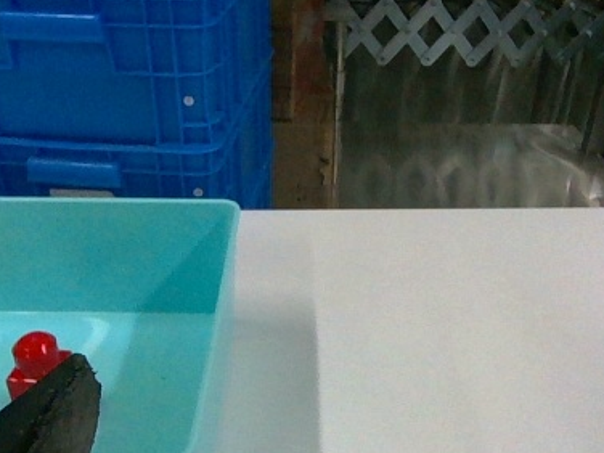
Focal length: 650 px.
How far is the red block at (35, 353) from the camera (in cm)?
38.8
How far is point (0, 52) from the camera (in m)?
0.657
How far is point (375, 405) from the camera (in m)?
0.442
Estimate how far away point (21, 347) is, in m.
0.393
